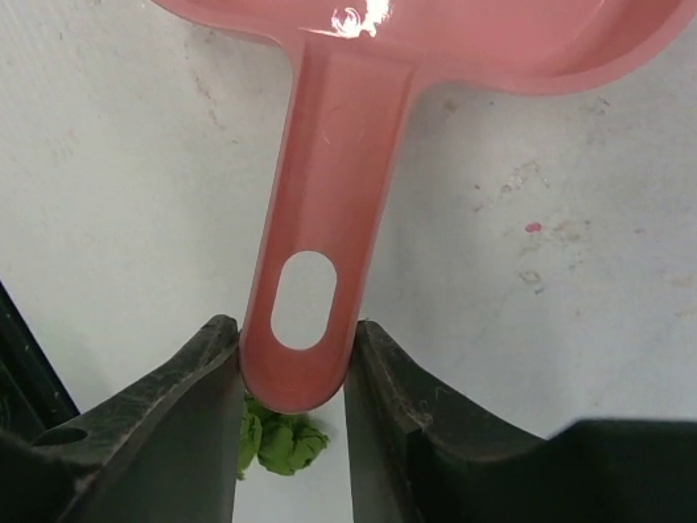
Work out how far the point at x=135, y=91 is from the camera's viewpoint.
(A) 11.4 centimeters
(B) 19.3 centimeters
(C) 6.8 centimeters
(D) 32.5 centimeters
B

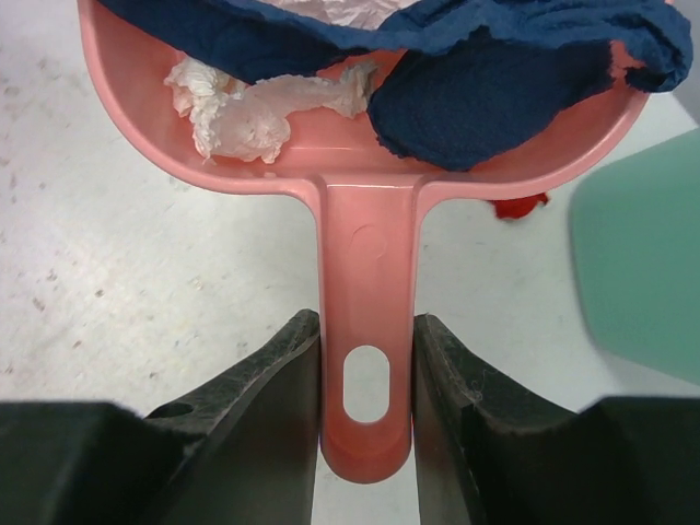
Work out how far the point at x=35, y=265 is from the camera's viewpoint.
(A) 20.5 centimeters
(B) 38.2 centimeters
B

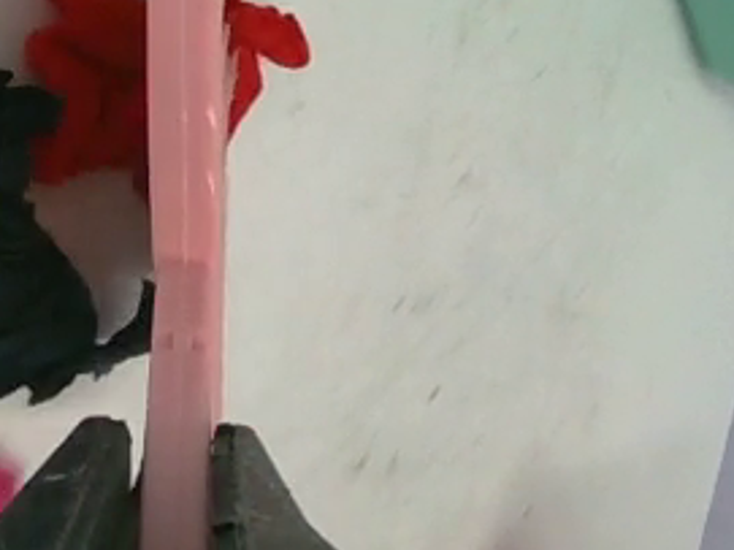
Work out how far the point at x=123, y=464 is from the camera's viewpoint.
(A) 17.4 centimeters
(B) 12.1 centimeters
B

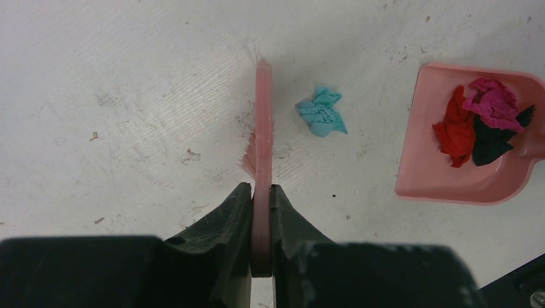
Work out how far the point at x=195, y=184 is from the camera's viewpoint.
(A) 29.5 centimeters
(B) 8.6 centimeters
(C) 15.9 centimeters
A

